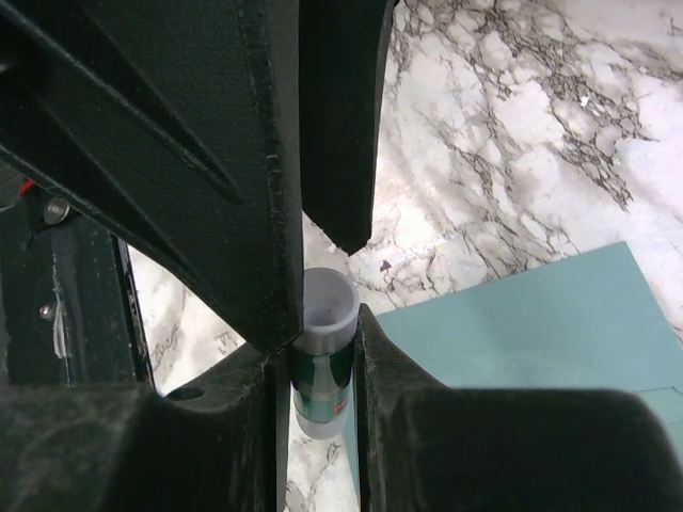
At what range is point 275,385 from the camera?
9.7 cm

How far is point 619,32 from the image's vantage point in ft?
1.063

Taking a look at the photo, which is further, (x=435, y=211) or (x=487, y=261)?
(x=435, y=211)

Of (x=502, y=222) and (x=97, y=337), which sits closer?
(x=502, y=222)

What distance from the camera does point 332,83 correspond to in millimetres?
130

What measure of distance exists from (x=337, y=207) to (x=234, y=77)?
82 millimetres

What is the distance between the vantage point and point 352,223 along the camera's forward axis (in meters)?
0.146

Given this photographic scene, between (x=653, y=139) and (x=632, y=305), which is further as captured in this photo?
(x=653, y=139)

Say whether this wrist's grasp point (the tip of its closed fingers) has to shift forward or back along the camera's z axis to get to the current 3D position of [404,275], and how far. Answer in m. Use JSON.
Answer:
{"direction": "forward", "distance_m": 0.162}

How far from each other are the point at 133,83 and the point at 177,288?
1.032 feet

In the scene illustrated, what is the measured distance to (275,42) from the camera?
0.062 metres

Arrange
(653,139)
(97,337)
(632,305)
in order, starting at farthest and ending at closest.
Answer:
(97,337) → (653,139) → (632,305)

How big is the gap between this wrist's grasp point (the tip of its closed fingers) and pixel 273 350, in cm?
5.6

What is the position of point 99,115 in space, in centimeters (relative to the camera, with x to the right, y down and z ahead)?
(-4.4, -2.5, 7.3)

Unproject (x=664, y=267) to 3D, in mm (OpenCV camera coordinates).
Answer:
(209, 5, 270)

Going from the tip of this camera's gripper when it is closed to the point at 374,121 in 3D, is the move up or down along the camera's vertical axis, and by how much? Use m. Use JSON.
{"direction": "up", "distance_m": 0.063}

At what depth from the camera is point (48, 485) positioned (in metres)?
0.030

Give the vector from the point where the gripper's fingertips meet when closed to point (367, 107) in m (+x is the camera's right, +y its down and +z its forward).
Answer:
(0.013, -0.067, -0.019)

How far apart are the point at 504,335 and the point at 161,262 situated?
0.248 meters

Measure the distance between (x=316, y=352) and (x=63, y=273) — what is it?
387 millimetres

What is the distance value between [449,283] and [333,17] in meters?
0.215

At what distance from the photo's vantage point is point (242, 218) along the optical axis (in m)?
0.077

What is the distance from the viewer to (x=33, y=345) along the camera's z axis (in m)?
0.376

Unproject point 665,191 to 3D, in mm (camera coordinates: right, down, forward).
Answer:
(219, -46, 283)

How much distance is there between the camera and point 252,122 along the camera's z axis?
0.068 m

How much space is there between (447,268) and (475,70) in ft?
0.564

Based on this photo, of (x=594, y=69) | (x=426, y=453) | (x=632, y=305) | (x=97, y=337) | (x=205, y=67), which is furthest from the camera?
(x=97, y=337)
